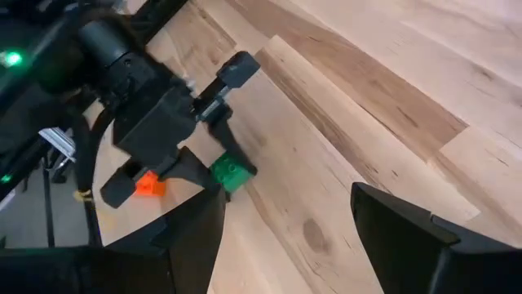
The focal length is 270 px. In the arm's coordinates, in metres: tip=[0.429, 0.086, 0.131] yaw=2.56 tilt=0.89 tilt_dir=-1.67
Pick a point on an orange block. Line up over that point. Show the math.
Orange block: pixel (149, 187)
Going straight down, the gripper lands at: (360, 226)
Gap right in the picture ≈ -0.242 m
Gap up in the picture ≈ 0.057 m
Picture right, in the arm's axes = (cos(yaw), sin(yaw)) = (cos(2.56), sin(2.56)) = (-0.836, 0.549)
Picture up, in the arm's axes = (-sin(yaw), cos(yaw)) = (-0.549, -0.836)
Move = gap right × picture right + gap up × picture up = -0.242 × (-0.836, 0.549) + 0.057 × (-0.549, -0.836) = (0.171, -0.181) m
Goal = tip + move = (0.429, 0.086) + (0.171, -0.181) = (0.600, -0.095) m
Distance to move = √(0.171² + (-0.181)²) = 0.249 m
Already lined up (within 0.02 m)? 0.249 ≥ 0.02, so no
